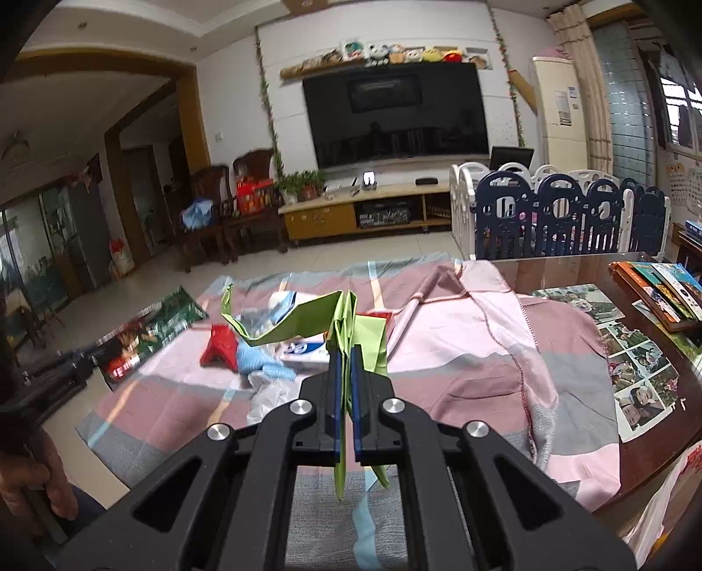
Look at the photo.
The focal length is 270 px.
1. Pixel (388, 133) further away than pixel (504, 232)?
Yes
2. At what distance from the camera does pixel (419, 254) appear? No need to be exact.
190 cm
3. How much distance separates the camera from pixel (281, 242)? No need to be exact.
239 cm
